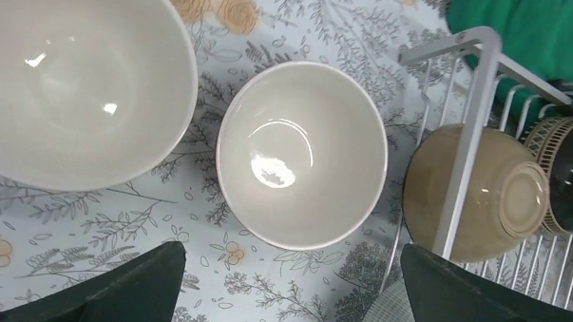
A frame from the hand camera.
Operator: how far ahead along the gripper direction is the white bowl near (301, 145)
Measure in cm.
Robot: 14.1 cm
Operator: Estimate how far the white bowl near (301, 145) sits to the left or right of the gripper tips. Measure in cm.
Robot: right: 0.5 cm
